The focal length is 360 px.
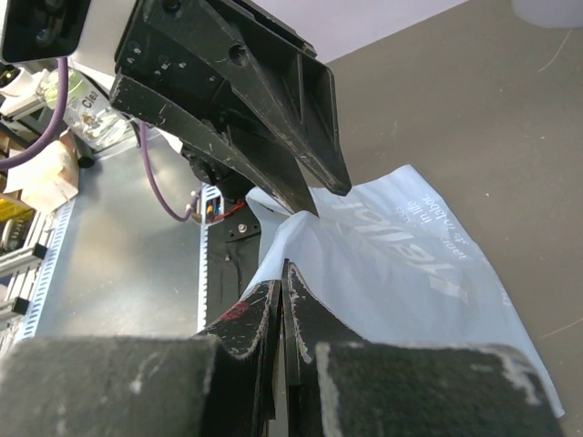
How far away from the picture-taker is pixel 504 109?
494 millimetres

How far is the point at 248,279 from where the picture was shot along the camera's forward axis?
50.8cm

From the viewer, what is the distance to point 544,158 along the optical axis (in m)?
0.436

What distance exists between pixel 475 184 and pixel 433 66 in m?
0.254

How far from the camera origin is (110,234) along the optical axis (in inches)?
26.95

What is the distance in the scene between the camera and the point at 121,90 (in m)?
0.174

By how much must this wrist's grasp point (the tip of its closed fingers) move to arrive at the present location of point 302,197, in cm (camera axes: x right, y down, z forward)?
(1.0, -3.3, 4.6)

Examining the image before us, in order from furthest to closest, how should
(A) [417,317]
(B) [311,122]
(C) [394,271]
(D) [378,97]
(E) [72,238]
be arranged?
(E) [72,238] → (D) [378,97] → (C) [394,271] → (A) [417,317] → (B) [311,122]

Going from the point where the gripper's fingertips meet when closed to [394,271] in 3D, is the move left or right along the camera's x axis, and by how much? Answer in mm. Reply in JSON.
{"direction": "right", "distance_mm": 123}

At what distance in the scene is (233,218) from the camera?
57.3 cm

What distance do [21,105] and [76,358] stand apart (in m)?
1.501

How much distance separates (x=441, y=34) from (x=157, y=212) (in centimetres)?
60.7

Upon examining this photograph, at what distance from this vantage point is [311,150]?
168 mm

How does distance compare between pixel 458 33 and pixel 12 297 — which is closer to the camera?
pixel 458 33

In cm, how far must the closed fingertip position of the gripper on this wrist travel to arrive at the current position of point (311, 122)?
8.2

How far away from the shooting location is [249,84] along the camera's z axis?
166 millimetres

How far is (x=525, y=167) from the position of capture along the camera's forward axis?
17.30 inches

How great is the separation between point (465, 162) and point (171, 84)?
413 millimetres

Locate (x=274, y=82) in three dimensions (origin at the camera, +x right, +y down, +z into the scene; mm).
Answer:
(-8, -70, 178)

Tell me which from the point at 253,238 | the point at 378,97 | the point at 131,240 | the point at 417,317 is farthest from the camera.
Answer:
the point at 131,240

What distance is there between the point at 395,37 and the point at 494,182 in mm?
379

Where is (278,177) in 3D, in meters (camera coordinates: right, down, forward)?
(-0.007, -0.023, 0.193)

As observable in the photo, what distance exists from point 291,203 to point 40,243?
2.459ft

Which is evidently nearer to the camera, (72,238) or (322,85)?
(322,85)

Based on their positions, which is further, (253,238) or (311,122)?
(253,238)

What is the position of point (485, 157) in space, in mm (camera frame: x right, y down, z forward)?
(256, -85, 468)

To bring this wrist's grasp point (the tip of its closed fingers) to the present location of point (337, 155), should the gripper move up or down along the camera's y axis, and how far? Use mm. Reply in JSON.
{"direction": "up", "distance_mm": 54}
